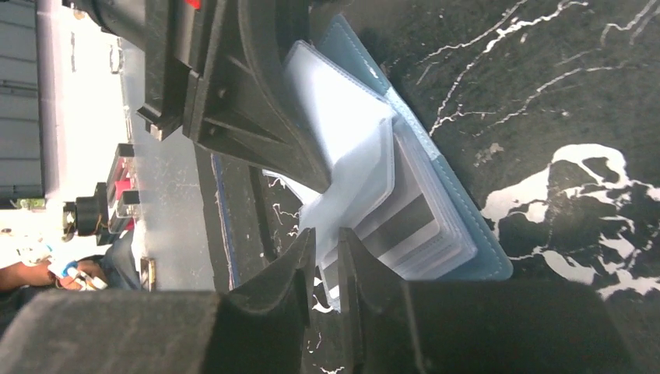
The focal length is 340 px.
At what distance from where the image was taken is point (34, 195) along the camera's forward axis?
1.77 m

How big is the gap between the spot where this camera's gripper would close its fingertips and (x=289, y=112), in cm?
6.2

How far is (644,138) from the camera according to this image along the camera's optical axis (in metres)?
0.10

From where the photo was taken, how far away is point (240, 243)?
329mm

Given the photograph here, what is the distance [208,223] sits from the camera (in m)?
0.39

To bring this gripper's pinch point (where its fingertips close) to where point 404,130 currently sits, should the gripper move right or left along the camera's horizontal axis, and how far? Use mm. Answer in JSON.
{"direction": "right", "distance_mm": 38}

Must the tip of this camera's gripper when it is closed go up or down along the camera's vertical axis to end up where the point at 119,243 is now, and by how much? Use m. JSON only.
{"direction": "down", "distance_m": 0.128}

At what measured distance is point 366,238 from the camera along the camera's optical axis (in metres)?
0.19

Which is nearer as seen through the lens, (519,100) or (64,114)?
(519,100)

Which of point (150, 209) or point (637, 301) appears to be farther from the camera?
point (150, 209)

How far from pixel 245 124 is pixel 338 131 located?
49 mm

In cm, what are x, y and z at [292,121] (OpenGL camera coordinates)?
(-1.9, 3.4, -16.6)

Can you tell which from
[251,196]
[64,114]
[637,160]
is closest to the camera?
[637,160]

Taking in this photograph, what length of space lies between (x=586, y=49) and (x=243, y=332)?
134 mm

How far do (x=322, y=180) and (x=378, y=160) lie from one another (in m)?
0.04

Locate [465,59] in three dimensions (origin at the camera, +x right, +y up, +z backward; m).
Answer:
(0.058, 0.056, -0.143)

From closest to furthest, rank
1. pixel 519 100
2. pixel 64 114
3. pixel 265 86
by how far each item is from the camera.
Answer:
pixel 519 100 < pixel 265 86 < pixel 64 114

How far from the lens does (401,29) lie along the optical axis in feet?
0.56

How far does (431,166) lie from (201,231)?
12.82 inches

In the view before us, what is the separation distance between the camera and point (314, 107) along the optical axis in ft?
0.58

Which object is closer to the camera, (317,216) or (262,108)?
(262,108)

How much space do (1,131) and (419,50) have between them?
7.940ft

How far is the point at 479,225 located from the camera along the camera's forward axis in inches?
5.58

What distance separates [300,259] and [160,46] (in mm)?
106

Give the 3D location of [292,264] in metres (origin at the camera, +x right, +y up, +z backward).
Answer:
(-0.012, -0.022, -0.102)

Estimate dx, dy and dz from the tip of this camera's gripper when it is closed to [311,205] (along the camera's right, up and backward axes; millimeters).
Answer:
(-10, 10, -60)

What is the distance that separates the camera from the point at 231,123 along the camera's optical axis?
17.5cm
